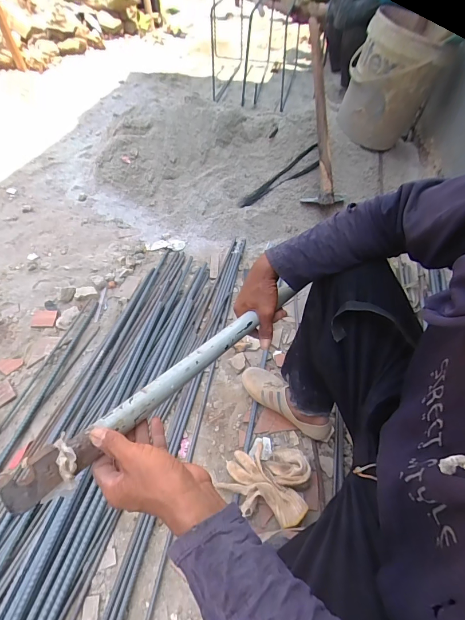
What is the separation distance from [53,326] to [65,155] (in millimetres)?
1194

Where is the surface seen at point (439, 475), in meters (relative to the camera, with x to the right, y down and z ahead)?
(0.149, 0.119, 0.238)

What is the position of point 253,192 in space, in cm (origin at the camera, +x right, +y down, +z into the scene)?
(9.0, -49.6, 139.4)

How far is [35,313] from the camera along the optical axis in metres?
1.044

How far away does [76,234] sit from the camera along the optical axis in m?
1.273

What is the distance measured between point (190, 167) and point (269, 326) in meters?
1.108

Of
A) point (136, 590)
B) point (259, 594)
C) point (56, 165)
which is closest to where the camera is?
point (259, 594)

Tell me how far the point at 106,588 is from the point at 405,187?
2.786 ft

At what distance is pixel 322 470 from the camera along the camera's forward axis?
0.747 m

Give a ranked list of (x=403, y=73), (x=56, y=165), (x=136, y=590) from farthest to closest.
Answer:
(x=56, y=165)
(x=403, y=73)
(x=136, y=590)

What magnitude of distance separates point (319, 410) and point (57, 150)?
6.252ft

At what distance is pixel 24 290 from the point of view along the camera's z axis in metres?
1.098

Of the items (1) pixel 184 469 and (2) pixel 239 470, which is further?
(2) pixel 239 470

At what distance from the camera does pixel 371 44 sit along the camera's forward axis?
4.413 ft

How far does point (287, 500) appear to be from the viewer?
66.2cm

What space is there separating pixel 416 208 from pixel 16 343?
1059 millimetres

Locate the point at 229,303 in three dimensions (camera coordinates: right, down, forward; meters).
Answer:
(-0.008, -0.020, 1.085)

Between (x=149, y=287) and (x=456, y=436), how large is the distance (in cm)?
99.2

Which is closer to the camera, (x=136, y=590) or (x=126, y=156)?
(x=136, y=590)

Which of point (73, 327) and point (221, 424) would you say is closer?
point (221, 424)

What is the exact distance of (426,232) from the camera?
386mm

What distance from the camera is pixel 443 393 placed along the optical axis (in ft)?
0.996

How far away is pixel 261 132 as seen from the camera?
147.6 centimetres
